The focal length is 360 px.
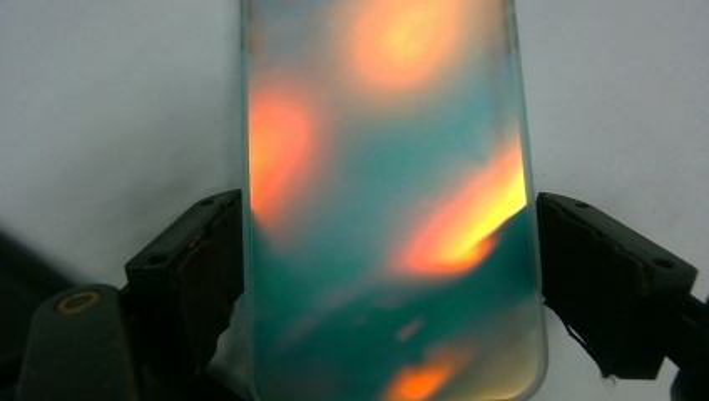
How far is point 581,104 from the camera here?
0.332 ft

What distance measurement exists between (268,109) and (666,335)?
0.089 metres

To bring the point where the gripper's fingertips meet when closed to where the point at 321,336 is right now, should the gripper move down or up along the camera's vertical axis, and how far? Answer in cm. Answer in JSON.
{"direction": "down", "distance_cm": 2.4}

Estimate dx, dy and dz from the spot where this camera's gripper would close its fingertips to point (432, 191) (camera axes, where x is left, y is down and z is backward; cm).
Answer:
(-0.8, -0.9, 2.8)

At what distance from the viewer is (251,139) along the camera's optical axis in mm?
88

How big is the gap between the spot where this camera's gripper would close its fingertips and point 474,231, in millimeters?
34

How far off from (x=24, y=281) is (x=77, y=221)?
18mm

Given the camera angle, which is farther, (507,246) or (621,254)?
(507,246)

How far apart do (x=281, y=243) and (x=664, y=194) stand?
0.104 meters

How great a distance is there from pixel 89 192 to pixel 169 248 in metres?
0.049

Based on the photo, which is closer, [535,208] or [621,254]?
[621,254]

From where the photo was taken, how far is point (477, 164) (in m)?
0.085

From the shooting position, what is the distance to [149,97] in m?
0.101

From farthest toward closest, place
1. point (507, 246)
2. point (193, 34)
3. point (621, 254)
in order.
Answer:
point (193, 34) > point (507, 246) > point (621, 254)

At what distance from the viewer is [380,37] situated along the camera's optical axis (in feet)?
0.293

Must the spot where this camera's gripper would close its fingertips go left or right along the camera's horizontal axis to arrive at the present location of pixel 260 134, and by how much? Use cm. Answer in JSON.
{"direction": "left", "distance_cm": 3.3}

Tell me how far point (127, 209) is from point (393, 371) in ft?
0.265

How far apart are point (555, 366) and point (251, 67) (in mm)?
112

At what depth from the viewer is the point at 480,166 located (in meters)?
0.085

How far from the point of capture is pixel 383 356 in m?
0.080

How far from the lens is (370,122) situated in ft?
0.283

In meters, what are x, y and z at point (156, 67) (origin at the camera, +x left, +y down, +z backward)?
(0.056, -0.037, -0.102)

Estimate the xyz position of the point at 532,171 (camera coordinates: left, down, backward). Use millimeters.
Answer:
(-49, -8, -99)

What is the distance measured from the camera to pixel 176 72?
4.00 inches

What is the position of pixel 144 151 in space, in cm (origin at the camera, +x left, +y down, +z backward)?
(5.7, -1.4, -9.9)

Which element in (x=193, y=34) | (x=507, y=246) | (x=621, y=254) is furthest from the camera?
(x=193, y=34)

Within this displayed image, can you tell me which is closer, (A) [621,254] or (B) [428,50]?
(A) [621,254]
